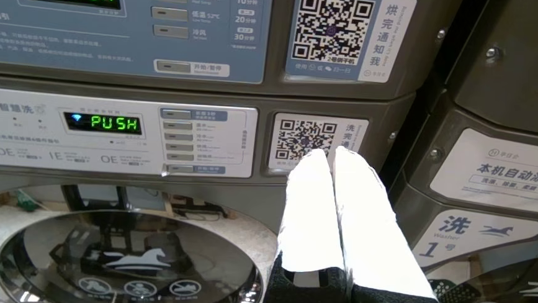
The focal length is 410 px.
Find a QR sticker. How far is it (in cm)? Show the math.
Pixel: (333, 19)
Endpoints: (296, 24), (366, 34)
Span in the image = √((366 − 296)² + (34 − 24)²) = 71 px
True span ≈ 6.2 cm
Depth = focal length × true span ÷ span in the image = 410 × 6.2 ÷ 71 = 35.8 cm
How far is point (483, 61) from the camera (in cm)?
38.7
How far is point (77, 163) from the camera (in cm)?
43.5
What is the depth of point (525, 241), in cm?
57.1
